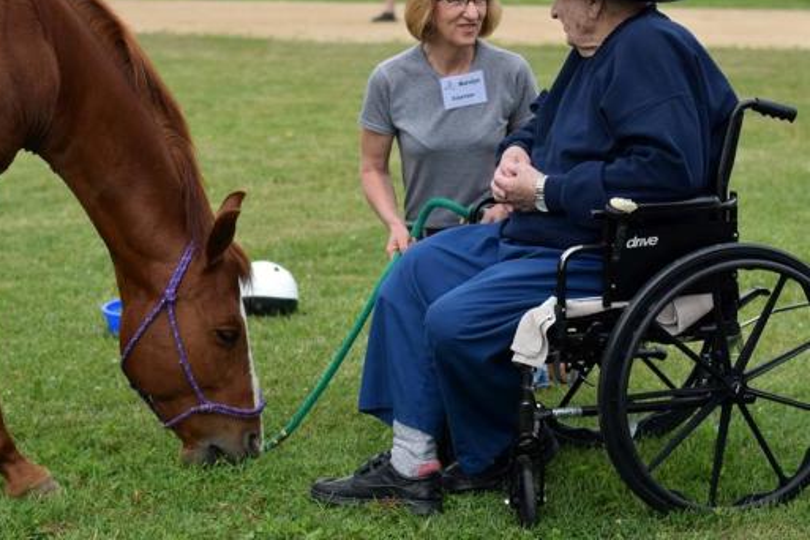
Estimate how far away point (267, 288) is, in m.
6.781
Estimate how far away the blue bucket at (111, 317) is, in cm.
649.2
